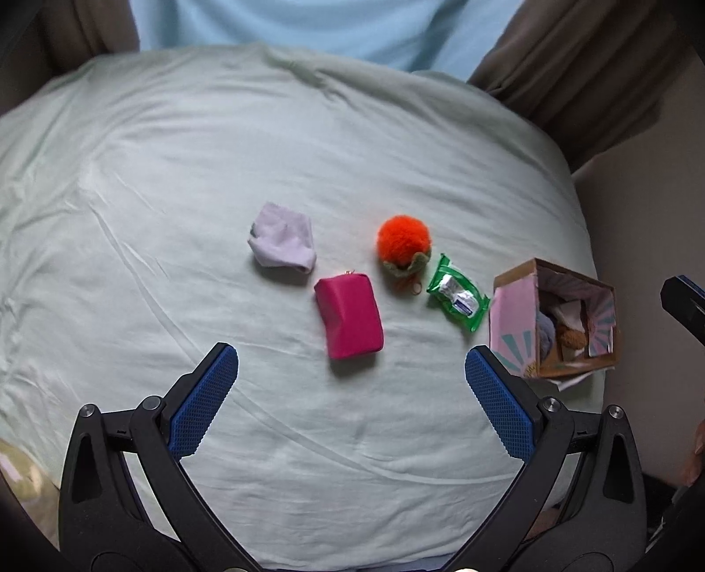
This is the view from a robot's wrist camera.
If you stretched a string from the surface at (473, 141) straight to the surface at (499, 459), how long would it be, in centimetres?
I get 62.6 cm.
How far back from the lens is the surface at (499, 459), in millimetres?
About 321 mm.
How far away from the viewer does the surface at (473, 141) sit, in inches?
It's about 19.9 in away.
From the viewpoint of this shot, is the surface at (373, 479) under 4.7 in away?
Nope
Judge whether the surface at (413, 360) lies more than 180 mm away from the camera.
Yep
